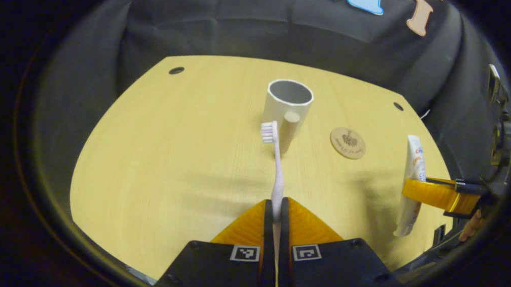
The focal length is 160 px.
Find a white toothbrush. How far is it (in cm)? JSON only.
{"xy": [277, 199], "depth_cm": 12.9}
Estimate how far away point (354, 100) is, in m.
0.450
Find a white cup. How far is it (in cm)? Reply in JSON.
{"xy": [290, 97], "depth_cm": 29.5}
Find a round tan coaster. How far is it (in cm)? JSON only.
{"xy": [349, 144], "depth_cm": 32.1}
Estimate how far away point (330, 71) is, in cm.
61.9
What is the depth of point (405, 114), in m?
0.464
